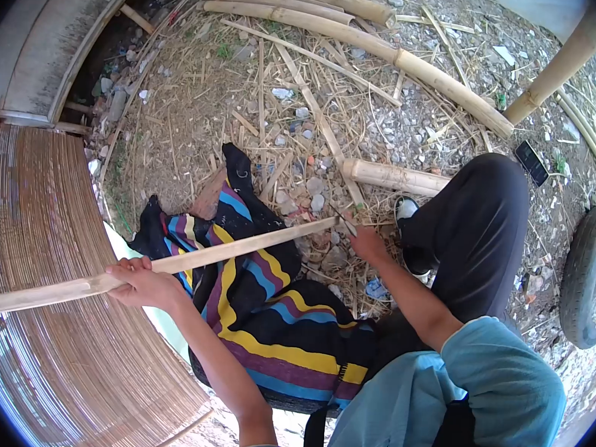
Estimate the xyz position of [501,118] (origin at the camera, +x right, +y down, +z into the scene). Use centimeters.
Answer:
(65.7, -33.0, 47.0)

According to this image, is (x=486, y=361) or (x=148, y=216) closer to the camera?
(x=486, y=361)

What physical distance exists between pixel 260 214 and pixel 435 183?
56.1cm

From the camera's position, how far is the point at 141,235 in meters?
0.953

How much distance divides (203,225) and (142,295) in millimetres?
646

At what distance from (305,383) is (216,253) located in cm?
29.4

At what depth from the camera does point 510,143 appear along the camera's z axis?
1.726 ft

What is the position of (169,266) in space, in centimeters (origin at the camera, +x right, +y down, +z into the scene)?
(-21.2, 7.2, 33.6)

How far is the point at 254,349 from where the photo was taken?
0.389 metres

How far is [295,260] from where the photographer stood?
2.394 ft

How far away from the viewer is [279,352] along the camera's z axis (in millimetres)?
393

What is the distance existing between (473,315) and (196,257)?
1.517 ft

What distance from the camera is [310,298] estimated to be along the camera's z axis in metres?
0.631

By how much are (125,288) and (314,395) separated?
378 millimetres

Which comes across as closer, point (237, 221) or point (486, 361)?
point (486, 361)

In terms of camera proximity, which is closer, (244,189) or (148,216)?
(244,189)

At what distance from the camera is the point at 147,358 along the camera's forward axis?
90.7cm

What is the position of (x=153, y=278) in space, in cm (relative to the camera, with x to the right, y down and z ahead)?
(-19.5, 7.5, 26.4)

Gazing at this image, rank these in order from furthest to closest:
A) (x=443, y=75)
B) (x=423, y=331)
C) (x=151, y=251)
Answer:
(x=151, y=251) > (x=443, y=75) > (x=423, y=331)

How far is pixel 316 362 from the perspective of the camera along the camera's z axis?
15.00 inches

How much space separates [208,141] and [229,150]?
0.148 meters

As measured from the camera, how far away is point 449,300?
30.7 cm

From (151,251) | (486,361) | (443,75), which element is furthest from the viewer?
(151,251)
